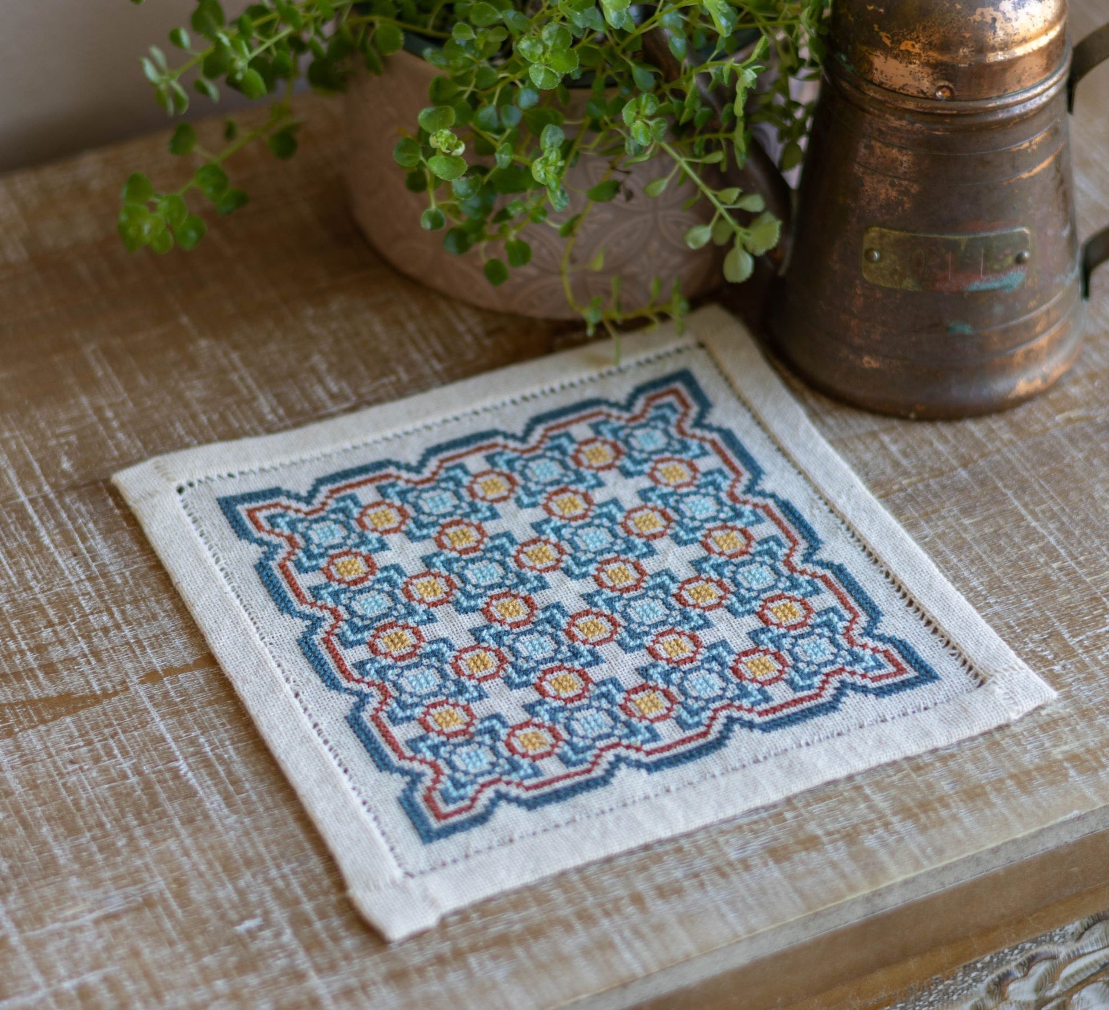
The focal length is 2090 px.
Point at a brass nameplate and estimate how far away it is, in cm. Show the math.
Location: (946, 261)
Edges: (862, 259), (1030, 261)
Size in the image = sqrt((1030 - 862)**2 + (261 - 259)**2) = 168 px
True size ~ 4.8 cm
Distance = focal length * true size / size in the image = 2090 * 4.8 / 168 = 59.7 cm
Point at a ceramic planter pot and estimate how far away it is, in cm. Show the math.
Location: (539, 281)
Edges: (349, 158), (716, 284)
Size in the image = sqrt((716 - 349)**2 + (284 - 158)**2) = 388 px
True size ~ 12.0 cm
Distance = focal length * true size / size in the image = 2090 * 12.0 / 388 = 64.6 cm
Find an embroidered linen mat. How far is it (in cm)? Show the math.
Location: (568, 615)
Edges: (195, 615), (1047, 688)
Size in the image = sqrt((1047 - 195)**2 + (688 - 615)**2) = 855 px
True size ~ 23.4 cm
Distance = focal length * true size / size in the image = 2090 * 23.4 / 855 = 57.2 cm
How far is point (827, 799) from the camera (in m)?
0.530
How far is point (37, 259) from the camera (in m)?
0.688
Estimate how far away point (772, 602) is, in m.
0.574
